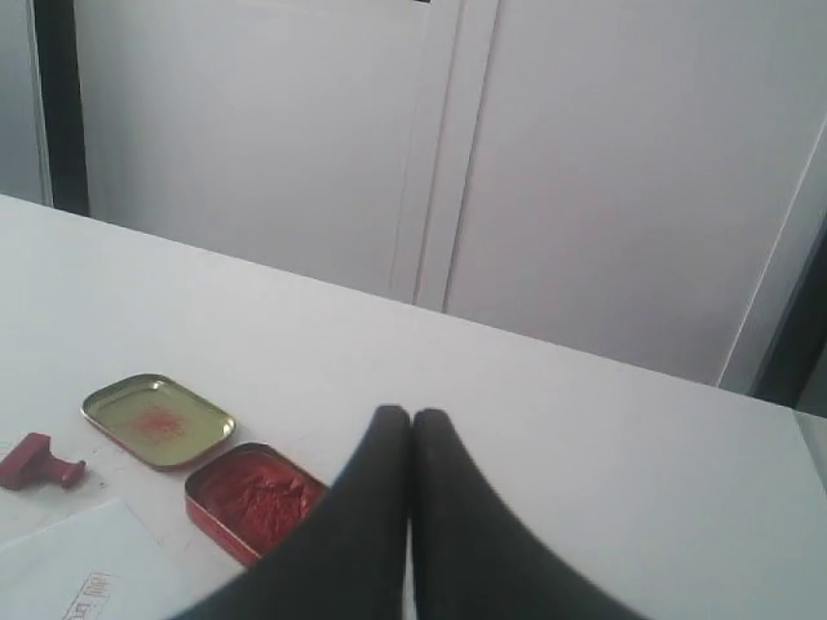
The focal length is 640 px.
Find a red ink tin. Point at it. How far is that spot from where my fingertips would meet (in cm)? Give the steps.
Where the fingertips would meet: at (409, 449), depth ≈ 12.0 cm
Red ink tin: at (253, 497), depth ≈ 49.7 cm
Forward = object depth - fingertip depth = 49.7 - 12.0 = 37.7 cm
Right of the fingertips ≈ -12.2 cm
Down from the fingertips ≈ 13.7 cm
Distance = √(forward² + right² + down²) = √(37.7² + (-12.2)² + 13.7²) = 41.9 cm
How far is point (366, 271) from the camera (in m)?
1.098
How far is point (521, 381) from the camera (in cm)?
70.9
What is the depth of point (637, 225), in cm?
92.7
